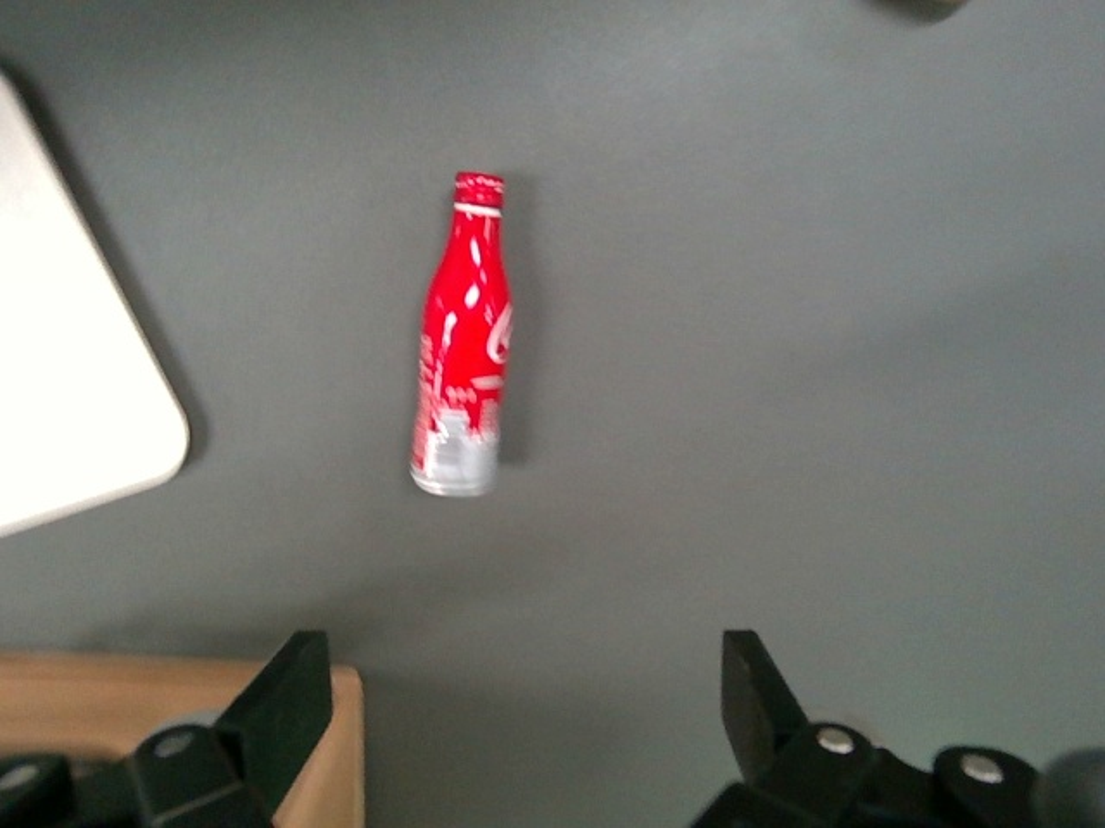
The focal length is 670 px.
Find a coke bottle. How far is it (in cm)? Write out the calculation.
Pixel: (467, 318)
Opposite edges: (450, 493), (482, 172)
Apparent span = √((482 − 450)² + (493 − 172)²) = 323 px
Actual span ≈ 18.8 cm
Distance from the camera = focal length × actual span ÷ apparent span = 670 × 18.8 ÷ 323 = 39.0 cm
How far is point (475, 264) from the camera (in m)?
0.37
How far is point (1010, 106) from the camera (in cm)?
38.0
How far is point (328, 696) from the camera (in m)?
0.14
